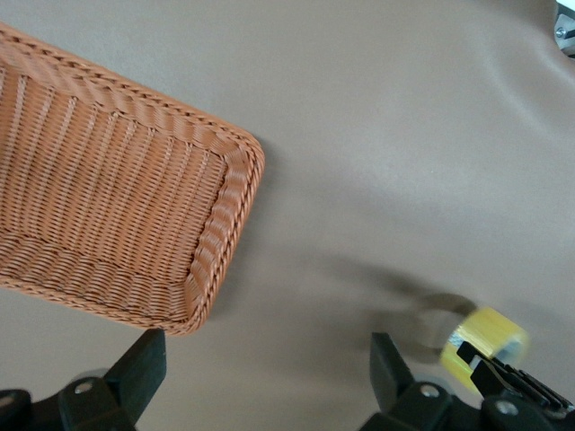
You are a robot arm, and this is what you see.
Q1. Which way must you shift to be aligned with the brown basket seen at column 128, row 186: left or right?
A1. Left

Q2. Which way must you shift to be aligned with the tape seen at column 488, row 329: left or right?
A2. Right

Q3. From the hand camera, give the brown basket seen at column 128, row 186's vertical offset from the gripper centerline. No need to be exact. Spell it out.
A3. Eight centimetres up

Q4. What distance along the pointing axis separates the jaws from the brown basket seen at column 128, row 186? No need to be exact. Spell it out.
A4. Twenty-five centimetres

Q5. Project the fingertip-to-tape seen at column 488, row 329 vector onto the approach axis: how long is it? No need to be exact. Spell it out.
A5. Twenty-seven centimetres

